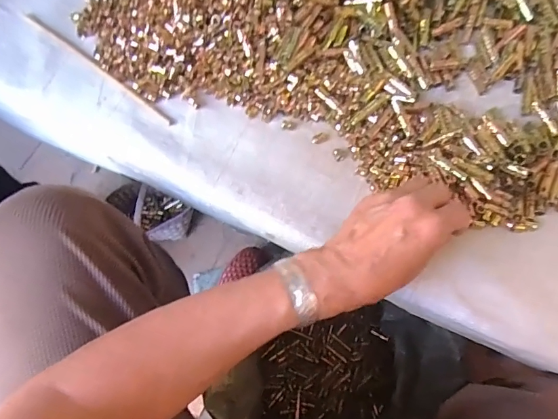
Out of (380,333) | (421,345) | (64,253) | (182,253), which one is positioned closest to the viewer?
(64,253)

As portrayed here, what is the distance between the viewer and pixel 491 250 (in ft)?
1.265

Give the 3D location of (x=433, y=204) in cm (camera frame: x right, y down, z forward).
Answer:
(11.8, -0.2, 32.5)

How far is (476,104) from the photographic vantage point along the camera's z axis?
0.466 metres

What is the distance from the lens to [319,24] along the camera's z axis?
1.544 ft

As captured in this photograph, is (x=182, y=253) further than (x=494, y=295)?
Yes

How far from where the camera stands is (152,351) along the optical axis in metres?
0.254

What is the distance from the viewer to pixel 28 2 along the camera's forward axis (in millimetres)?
492

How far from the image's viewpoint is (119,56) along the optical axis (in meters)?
0.455

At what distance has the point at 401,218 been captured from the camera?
0.313m

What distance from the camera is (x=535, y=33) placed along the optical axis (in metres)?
0.482

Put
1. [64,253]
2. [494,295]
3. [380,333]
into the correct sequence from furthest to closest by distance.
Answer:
[380,333] → [494,295] → [64,253]

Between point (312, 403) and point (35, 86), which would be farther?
point (312, 403)

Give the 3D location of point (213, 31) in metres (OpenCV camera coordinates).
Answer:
(-0.067, -0.175, 0.446)

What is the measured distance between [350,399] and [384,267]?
382mm

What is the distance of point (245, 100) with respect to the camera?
0.444 m

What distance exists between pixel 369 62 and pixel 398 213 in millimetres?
209

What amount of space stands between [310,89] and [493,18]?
22.7 centimetres

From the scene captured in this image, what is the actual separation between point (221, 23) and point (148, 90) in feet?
0.328

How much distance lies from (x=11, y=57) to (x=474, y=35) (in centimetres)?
49.9

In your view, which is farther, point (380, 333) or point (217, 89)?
point (380, 333)

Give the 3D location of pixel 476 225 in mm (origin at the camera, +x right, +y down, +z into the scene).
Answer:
(185, 18, 394)

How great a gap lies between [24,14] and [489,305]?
1.858 ft
